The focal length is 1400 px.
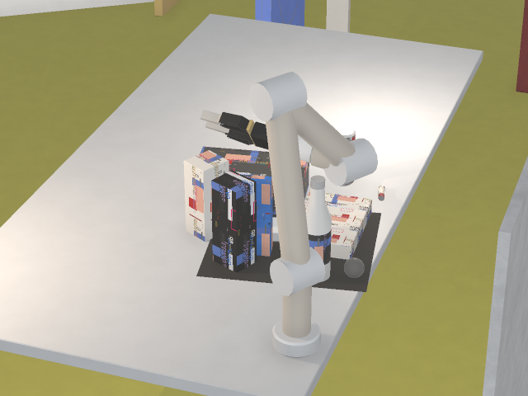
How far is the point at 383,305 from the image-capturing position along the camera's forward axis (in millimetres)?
4228

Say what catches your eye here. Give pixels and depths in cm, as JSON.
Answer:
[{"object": "box", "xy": [201, 191], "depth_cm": 300.1}]

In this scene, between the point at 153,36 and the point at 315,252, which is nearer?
the point at 315,252

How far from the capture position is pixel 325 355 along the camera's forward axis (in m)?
2.70

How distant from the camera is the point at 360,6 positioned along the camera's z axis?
6266 millimetres

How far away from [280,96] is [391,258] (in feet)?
6.72

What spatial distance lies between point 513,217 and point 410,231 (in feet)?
7.60

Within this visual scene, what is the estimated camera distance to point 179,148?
3.43 meters

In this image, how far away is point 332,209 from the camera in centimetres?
311.0

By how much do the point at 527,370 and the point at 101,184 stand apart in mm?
1070

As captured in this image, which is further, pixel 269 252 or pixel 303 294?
pixel 269 252

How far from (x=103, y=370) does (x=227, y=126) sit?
52.8 cm

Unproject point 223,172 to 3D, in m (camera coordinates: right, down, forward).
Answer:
(-0.086, -0.054, 3.016)

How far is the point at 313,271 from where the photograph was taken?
2.62 meters

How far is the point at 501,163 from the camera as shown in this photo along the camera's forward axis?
499.8cm

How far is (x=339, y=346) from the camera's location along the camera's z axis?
4.05m

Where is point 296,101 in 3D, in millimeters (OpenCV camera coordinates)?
(58, -172, 2501)

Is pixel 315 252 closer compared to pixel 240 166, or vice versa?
pixel 315 252
